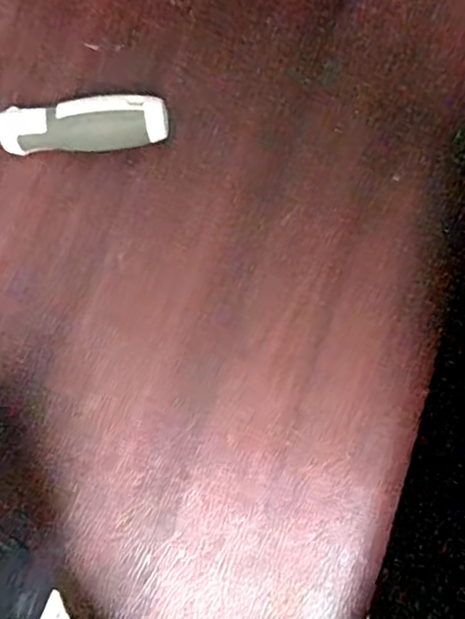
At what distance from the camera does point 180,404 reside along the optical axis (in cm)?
32.4

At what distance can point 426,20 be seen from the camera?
41.5 cm

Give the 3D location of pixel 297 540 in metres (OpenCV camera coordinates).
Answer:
(0.033, 0.118, 0.307)

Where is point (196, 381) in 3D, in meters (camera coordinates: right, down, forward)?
(-0.019, 0.039, 0.327)

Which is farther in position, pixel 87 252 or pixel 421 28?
pixel 421 28

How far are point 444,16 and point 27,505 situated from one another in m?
0.387

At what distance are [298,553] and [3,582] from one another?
0.142 m

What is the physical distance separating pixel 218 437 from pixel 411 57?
275 millimetres

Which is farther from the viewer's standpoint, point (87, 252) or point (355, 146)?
point (355, 146)

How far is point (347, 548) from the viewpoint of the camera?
30.6 centimetres

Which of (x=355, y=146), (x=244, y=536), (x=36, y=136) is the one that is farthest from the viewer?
(x=355, y=146)

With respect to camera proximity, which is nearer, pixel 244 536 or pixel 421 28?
pixel 244 536

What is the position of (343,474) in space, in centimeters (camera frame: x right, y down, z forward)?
(5.7, 8.6, 31.5)

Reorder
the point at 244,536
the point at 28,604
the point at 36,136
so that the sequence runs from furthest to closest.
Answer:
the point at 36,136
the point at 244,536
the point at 28,604

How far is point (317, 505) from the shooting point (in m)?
0.312

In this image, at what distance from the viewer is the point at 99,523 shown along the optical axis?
0.307m

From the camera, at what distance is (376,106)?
1.323ft

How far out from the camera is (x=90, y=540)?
0.304 meters

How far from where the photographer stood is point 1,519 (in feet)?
0.982

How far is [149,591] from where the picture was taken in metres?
0.297

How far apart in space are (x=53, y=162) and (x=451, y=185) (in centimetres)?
23.8

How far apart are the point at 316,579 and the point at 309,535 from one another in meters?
0.021

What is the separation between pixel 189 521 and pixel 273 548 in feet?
0.146
